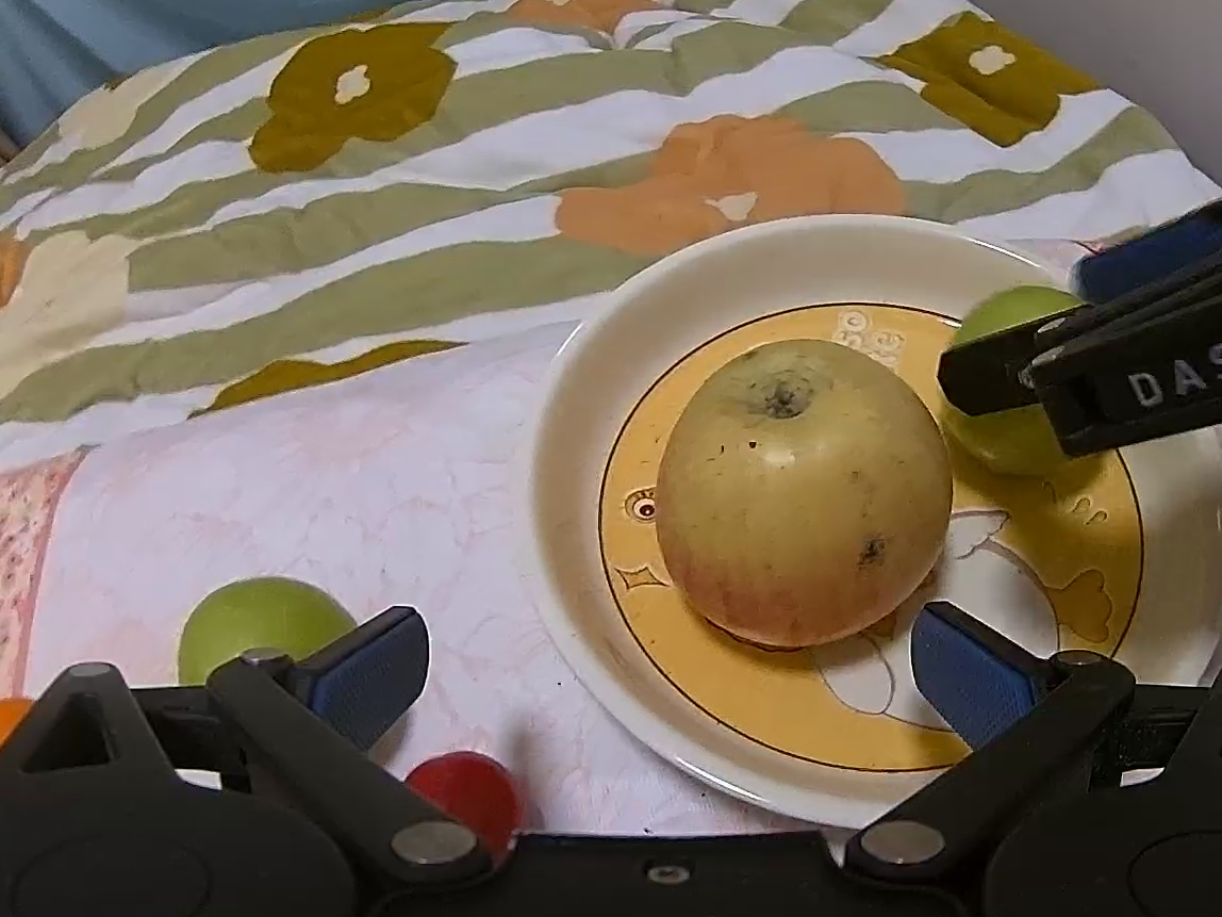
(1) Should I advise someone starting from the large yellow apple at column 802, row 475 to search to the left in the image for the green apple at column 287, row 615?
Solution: yes
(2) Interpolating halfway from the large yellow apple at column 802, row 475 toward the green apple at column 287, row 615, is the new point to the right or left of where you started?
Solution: left
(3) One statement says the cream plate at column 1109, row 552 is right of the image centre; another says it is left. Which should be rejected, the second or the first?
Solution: the second
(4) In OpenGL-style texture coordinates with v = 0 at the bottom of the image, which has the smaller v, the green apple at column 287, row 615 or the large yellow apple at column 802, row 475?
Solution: the green apple
